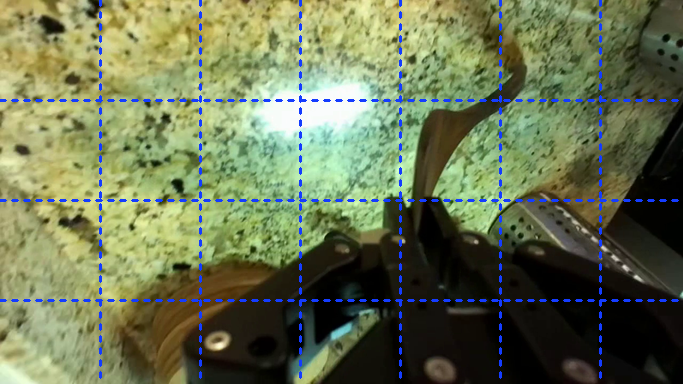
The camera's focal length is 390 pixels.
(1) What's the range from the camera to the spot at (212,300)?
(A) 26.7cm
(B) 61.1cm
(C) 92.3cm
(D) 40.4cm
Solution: (D) 40.4cm
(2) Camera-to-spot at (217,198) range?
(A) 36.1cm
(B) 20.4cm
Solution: (A) 36.1cm
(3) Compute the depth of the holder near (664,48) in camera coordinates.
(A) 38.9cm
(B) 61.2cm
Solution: (A) 38.9cm
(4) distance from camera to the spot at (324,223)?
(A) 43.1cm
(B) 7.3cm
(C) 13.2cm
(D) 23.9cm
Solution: (A) 43.1cm
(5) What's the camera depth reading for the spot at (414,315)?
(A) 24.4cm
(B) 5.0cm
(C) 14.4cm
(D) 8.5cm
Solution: (D) 8.5cm
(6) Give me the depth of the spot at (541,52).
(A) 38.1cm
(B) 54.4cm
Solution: (A) 38.1cm
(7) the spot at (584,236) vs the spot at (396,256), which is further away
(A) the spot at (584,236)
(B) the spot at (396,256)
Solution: (A) the spot at (584,236)
